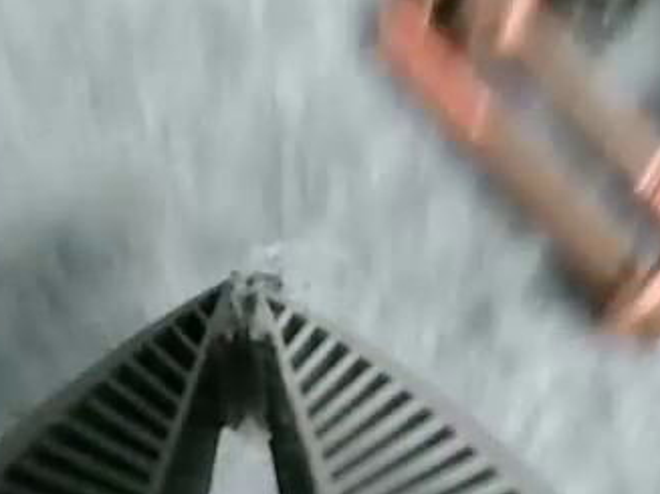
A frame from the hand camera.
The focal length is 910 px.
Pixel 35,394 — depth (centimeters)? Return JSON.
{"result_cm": 16.4}

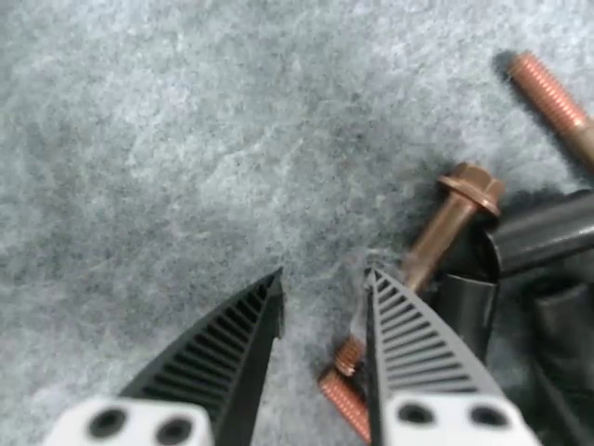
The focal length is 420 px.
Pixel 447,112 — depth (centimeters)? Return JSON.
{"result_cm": 13.2}

